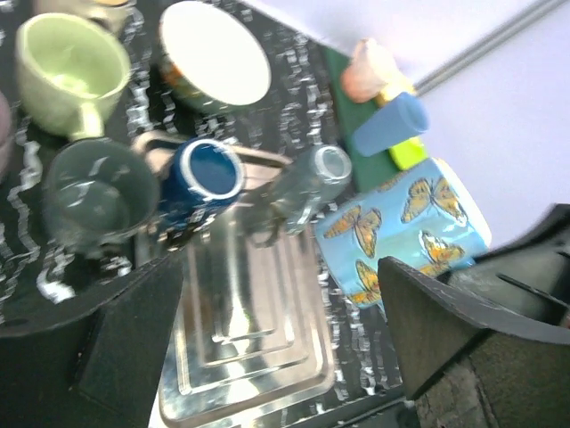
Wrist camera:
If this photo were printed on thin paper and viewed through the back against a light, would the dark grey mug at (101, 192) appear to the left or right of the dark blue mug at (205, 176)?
right
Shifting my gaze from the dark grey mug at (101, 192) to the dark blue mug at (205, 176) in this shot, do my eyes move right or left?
right
